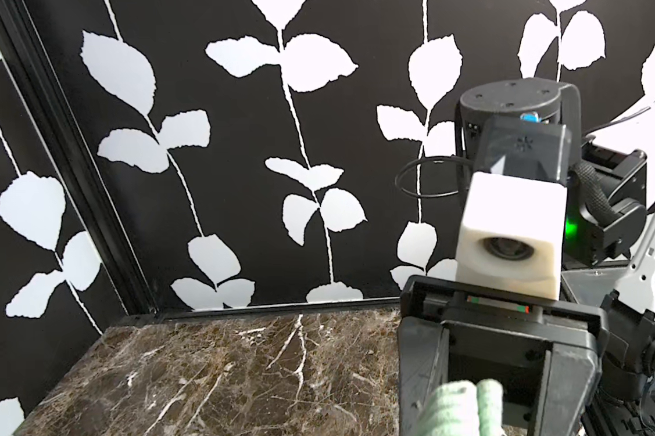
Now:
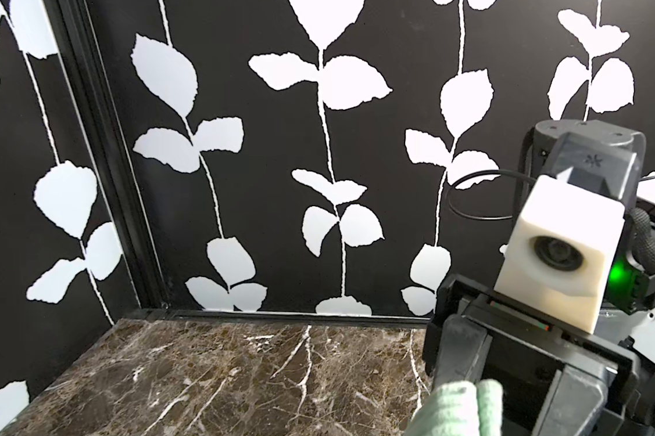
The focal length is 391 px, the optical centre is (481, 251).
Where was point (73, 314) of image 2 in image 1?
[58, 327]
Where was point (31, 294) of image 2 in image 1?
[10, 310]
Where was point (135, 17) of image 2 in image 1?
[78, 13]
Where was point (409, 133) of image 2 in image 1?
[380, 110]
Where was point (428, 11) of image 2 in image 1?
out of view
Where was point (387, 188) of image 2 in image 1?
[365, 168]
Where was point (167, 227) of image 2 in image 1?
[144, 231]
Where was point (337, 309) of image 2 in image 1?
[328, 295]
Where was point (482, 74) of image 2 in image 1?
[449, 40]
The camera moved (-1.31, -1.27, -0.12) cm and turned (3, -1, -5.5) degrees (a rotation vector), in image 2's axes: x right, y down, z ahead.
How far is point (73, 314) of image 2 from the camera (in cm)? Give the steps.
Match in image 1: (58, 327)
Lens distortion: small
With the camera's turn undone = (58, 327) rotated by (-3, 1, 5.5) degrees = (63, 306)
Shift in x = 63 - 73 = -10 px
Pixels from centre = 63 - 481 = -418 px
Depth = (focal length * move right - pixels from centre * move ahead) / shift = (391 * (-1.31) - (-418) * (-0.12)) / (-10) = (-512.21 - 50.16) / (-10) = -562.37 / (-10) = 56.2 cm
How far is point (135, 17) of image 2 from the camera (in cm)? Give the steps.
Match in image 1: (78, 13)
Lens distortion: small, but non-square pixels can throw off triangulation
Estimated depth ≈ 54.2 cm
